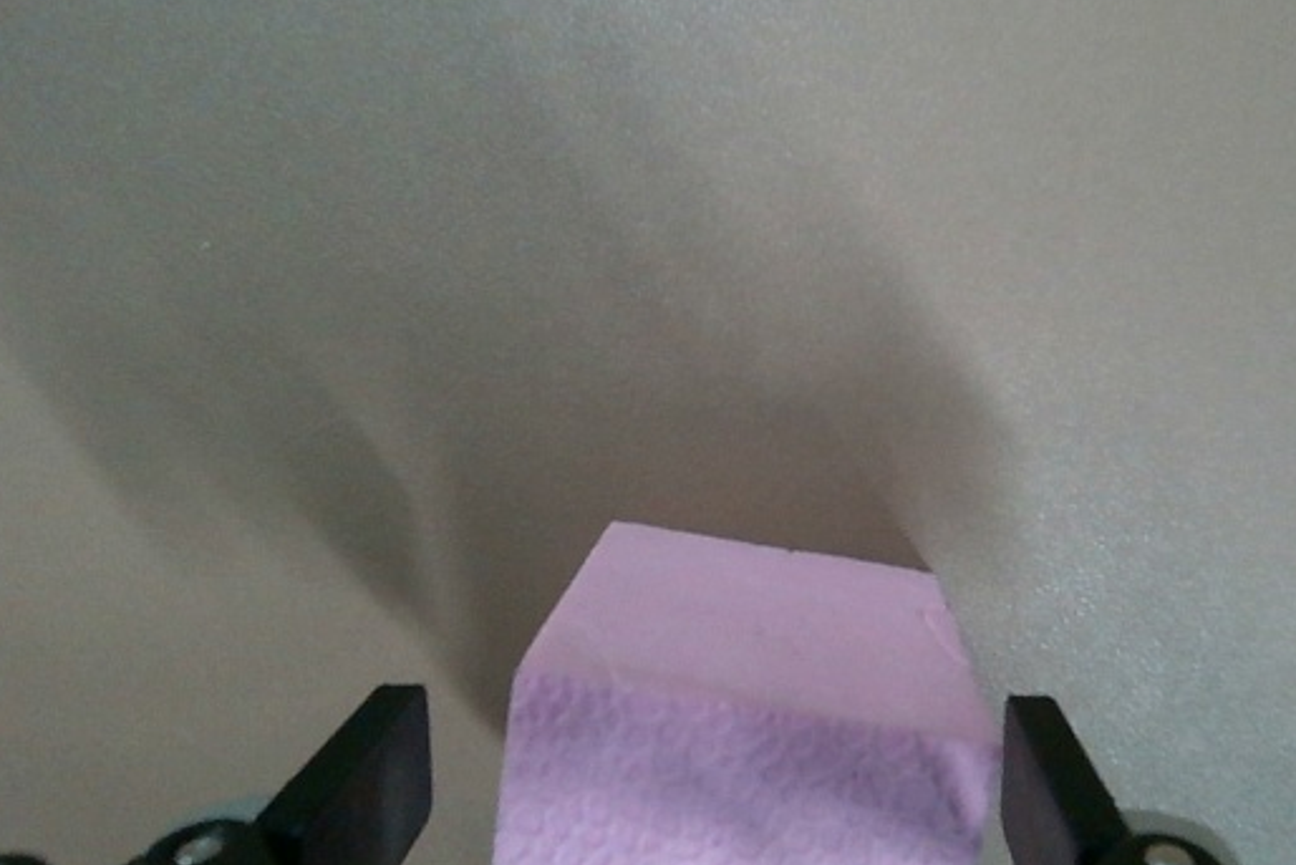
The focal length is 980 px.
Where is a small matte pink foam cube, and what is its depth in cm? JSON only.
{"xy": [752, 755], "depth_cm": 11.8}
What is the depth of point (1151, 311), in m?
0.172
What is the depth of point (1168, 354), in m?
0.173
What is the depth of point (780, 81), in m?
0.167
